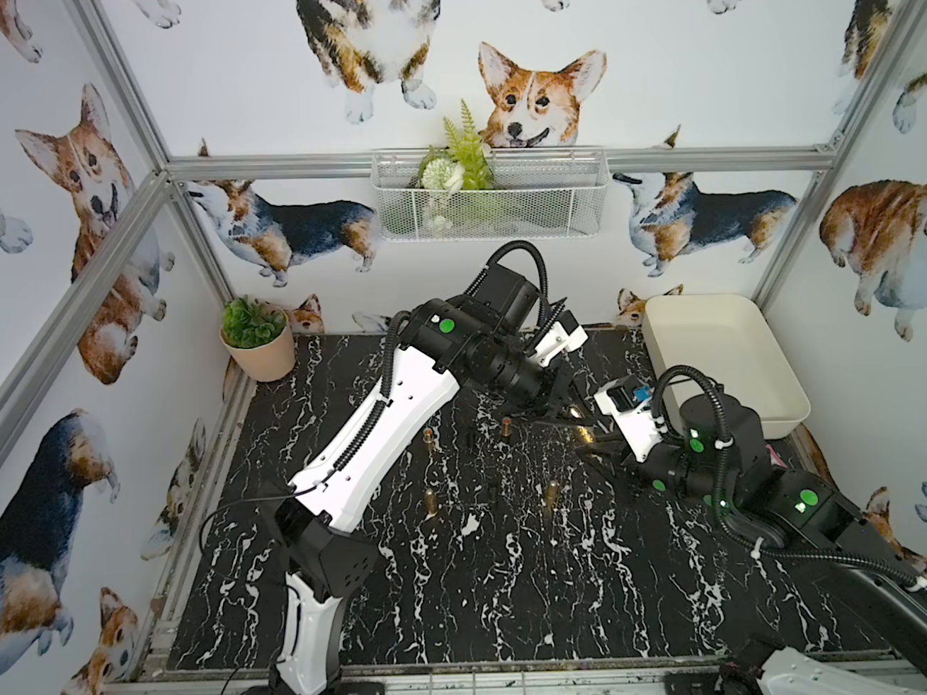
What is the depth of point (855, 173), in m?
0.937
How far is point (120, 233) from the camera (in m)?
0.808
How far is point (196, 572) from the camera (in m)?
0.886
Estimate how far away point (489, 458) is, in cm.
102.9
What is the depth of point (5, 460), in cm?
57.9
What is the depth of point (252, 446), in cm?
104.8
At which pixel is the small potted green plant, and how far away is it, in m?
(258, 335), 1.052 m
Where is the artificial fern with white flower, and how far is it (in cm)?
(461, 163), 83.2 cm
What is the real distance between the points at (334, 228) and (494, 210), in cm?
36.3
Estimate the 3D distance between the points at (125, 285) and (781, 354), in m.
1.216
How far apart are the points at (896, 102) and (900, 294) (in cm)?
30.3
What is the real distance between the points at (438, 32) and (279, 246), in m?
0.516
